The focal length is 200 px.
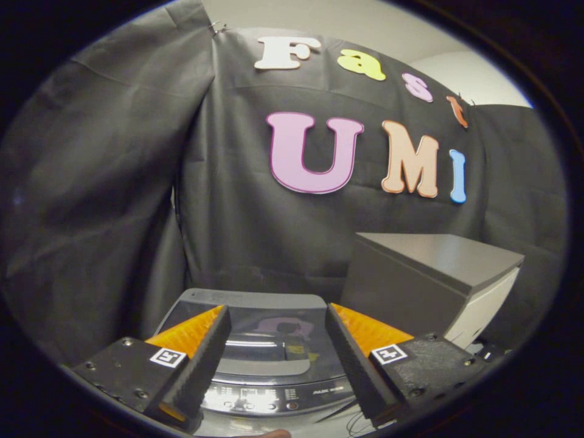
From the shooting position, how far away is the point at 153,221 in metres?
0.413

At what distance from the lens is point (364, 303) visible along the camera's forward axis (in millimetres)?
346

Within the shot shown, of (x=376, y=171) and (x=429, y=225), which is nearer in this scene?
(x=376, y=171)

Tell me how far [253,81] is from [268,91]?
8.6 cm

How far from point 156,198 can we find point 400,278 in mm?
549

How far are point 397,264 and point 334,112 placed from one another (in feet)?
1.895

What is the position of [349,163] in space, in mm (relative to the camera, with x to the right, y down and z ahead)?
(187, -205, 606)

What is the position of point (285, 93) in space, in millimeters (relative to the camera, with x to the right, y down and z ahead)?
(-15, -497, 556)

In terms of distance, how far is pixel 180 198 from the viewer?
20.84 inches

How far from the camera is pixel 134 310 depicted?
0.998 feet

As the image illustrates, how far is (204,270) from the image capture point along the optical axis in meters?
0.558

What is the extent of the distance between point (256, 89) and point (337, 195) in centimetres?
51.8

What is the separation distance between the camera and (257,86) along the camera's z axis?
548 mm

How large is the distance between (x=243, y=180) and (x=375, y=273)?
1.589 ft

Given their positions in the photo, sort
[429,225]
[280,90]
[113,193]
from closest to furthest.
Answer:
[113,193] → [280,90] → [429,225]

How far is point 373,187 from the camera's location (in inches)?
24.98

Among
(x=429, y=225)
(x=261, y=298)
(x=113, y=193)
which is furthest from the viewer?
(x=429, y=225)

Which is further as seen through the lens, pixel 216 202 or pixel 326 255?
pixel 326 255

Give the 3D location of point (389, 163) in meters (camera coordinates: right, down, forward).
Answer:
(0.333, -0.218, 0.602)

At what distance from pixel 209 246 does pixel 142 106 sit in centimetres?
49.3

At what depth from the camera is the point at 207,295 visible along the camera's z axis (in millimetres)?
412

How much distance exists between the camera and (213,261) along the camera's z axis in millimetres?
585

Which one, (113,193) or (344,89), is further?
(344,89)
